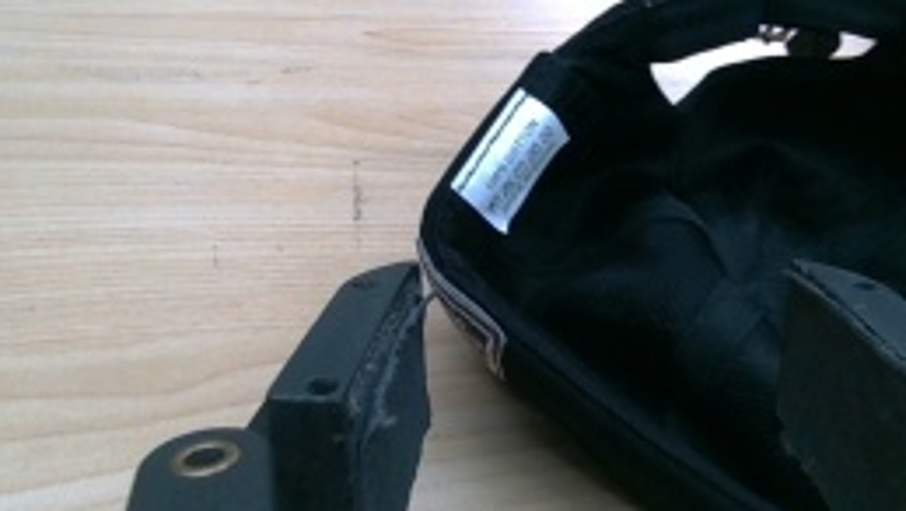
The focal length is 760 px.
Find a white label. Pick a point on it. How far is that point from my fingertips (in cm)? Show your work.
Where the fingertips would meet: at (589, 327), depth: about 11.4 cm
White label: at (522, 141), depth: about 17.9 cm
Forward = object depth - fingertip depth = 17.9 - 11.4 = 6.5 cm
Right of the fingertips: about -1.0 cm
Down from the fingertips: about -3.9 cm
Distance = sqrt(forward^2 + right^2 + down^2) = sqrt(6.5^2 + (-1.0)^2 + (-3.9)^2) = 7.6 cm
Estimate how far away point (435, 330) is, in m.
0.224
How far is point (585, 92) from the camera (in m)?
0.193
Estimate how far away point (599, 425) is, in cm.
16.8
